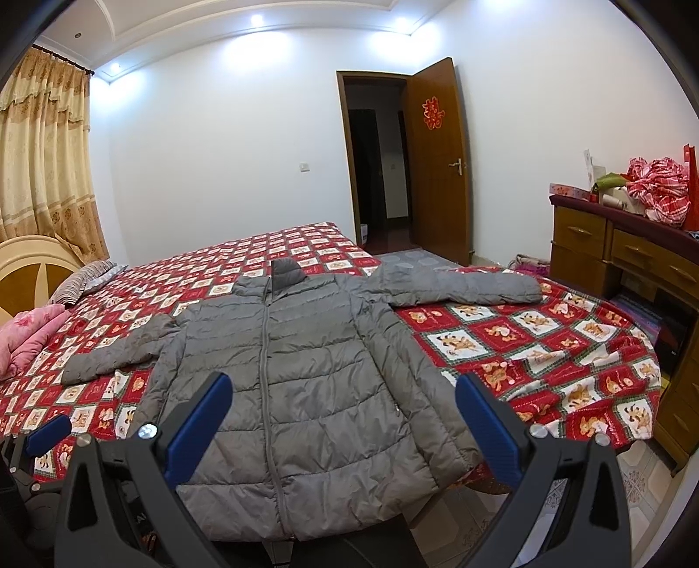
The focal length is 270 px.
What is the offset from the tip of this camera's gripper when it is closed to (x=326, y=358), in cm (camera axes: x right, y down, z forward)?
(-2.2, 4.6, 22.9)

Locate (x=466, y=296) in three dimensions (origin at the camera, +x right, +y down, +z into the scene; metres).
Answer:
(0.232, -0.002, 0.458)

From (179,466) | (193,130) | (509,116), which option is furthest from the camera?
(193,130)

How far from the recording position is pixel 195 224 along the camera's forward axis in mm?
2124

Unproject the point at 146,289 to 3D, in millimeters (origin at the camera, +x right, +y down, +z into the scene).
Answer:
(-809, -34, 893)

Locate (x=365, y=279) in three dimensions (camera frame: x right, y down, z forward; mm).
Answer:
(55, -40, 605)

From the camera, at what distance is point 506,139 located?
132.7cm

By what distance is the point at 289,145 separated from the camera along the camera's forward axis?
2081 millimetres

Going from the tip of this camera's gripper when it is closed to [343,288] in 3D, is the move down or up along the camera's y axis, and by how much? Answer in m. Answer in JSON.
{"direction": "up", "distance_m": 0.057}

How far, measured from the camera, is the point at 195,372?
1.157ft

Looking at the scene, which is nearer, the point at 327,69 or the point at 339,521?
the point at 339,521

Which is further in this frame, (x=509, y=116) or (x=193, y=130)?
(x=193, y=130)

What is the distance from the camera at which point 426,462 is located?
0.198m

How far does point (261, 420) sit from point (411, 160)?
285.7cm

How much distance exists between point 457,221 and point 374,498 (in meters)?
2.328

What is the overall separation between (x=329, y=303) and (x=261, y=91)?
7.788 ft

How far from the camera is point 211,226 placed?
217.4cm

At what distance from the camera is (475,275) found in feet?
1.721

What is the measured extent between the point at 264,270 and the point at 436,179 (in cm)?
205.4

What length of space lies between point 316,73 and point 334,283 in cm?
240.1

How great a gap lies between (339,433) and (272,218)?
2.296m

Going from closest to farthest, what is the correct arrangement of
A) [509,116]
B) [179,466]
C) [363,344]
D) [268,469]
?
[179,466], [268,469], [363,344], [509,116]

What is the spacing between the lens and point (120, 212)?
1.849 m

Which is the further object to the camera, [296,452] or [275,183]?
[275,183]

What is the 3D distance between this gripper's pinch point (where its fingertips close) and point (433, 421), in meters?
0.134

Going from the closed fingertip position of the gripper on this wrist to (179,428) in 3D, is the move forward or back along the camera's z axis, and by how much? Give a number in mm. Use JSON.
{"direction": "back", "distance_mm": 55}

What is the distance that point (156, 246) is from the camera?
2.084 metres
